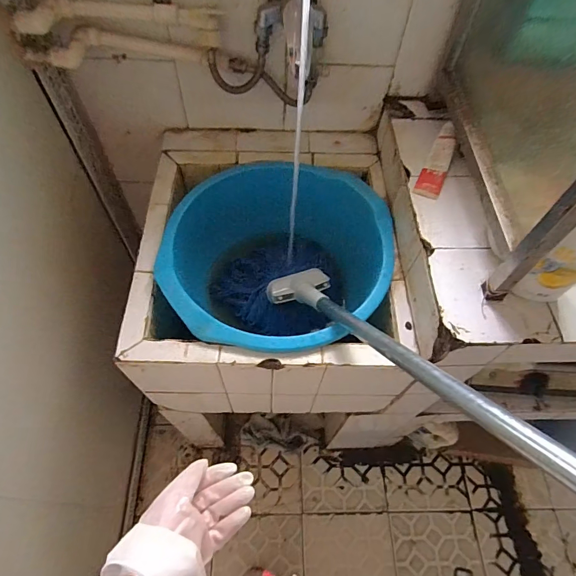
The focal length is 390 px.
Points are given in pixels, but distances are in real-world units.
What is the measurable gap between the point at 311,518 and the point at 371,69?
1.180m

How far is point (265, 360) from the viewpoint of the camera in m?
0.585

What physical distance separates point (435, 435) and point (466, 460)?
0.200 meters

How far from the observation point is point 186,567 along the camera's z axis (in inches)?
13.66

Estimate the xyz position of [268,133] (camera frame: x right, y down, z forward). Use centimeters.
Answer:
(-4.3, -33.7, 85.1)

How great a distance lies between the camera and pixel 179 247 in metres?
0.675

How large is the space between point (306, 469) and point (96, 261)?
870mm

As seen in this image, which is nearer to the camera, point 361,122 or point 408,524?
point 361,122

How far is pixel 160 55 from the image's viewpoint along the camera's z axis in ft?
2.308

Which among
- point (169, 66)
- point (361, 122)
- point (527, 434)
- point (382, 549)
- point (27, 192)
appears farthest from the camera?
point (382, 549)

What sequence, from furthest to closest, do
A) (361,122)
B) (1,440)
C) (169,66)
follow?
(361,122) → (169,66) → (1,440)

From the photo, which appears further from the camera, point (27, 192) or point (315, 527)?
point (315, 527)

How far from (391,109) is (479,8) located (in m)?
0.208

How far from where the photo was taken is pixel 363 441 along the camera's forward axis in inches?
50.08

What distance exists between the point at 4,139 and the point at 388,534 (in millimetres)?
1335

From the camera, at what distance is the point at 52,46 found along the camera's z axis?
2.000 feet

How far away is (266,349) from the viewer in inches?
23.13

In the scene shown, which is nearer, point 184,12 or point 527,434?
point 527,434

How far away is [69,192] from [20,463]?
0.488 meters

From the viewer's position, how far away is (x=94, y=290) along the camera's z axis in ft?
2.921

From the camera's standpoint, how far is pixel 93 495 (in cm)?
84.9

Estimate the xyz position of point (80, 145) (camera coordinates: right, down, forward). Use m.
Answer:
(-0.418, -0.287, 0.785)

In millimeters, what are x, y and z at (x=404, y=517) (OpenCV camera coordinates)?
(355, 699, 1190)
